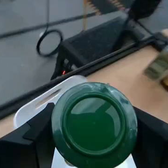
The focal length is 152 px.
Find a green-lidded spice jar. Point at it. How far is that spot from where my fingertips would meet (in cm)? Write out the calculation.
Where the fingertips would meet: at (88, 112), depth ≈ 11.0 cm
Green-lidded spice jar: at (93, 123), depth ≈ 7.3 cm
Ahead = object depth - fingertip depth = 7.3 - 11.0 = -3.7 cm
Right of the fingertips ≈ 0.0 cm
Down from the fingertips ≈ -0.1 cm
Total distance = √(ahead² + right² + down²) = √((-3.7)² + 0.0² + (-0.1)²) = 3.7 cm
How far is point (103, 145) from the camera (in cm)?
7.1
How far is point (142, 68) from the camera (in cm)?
44.0
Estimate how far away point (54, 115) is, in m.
0.077
